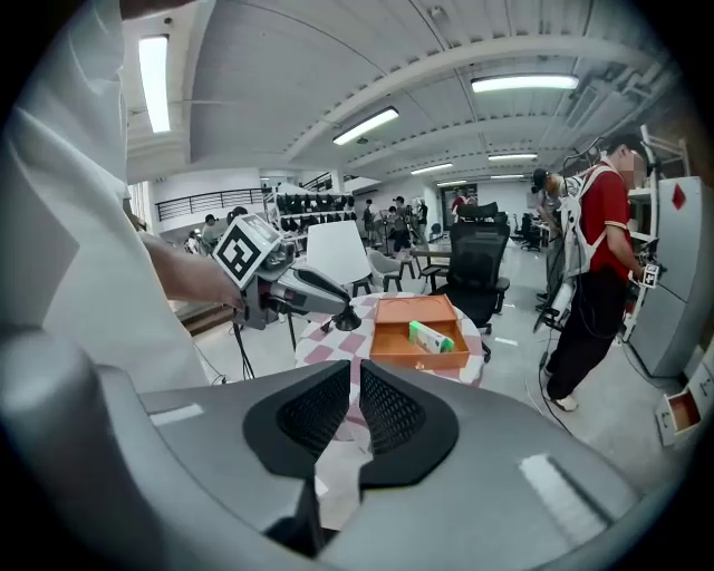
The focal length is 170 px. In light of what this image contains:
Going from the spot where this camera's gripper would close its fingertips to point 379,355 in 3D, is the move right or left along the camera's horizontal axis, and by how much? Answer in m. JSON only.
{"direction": "right", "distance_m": 0.060}

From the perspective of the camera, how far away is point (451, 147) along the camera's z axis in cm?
326.5

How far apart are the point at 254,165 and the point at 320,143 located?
139.0cm

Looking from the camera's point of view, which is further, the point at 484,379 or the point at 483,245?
the point at 483,245

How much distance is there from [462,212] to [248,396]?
1.664 metres

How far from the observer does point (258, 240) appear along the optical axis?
0.595 feet

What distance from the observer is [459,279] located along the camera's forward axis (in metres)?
1.420

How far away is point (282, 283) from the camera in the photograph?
0.208 metres

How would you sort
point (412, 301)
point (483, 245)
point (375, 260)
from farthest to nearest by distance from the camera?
point (375, 260) > point (483, 245) > point (412, 301)

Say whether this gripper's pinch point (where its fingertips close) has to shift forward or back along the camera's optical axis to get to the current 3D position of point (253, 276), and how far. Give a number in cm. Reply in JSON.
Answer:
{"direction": "forward", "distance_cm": 8.3}

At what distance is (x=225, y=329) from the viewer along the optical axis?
2066mm

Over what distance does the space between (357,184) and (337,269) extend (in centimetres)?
585.8

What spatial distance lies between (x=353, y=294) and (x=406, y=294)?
60.5cm

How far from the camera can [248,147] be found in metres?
2.292

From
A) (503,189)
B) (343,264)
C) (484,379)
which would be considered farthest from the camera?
(503,189)

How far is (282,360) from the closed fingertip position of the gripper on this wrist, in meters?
1.643

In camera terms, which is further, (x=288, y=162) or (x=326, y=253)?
(x=288, y=162)

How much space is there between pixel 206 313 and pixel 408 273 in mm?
3164

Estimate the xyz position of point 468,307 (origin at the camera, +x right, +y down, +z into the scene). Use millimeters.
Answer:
(783, 181, 1067)

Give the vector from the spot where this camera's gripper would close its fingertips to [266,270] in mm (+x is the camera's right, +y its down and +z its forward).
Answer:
(-112, -68, 97)

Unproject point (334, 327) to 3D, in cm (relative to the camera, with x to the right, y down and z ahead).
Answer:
(-8.7, 16.9, 61.2)

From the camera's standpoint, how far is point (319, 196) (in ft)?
10.855

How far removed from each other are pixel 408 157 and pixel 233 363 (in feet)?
18.769

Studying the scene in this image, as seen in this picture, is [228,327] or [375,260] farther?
[228,327]

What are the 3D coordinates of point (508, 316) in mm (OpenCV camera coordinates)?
(1669, 381, 1486)

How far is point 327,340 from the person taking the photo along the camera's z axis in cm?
54.5

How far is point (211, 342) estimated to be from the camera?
5.799 ft
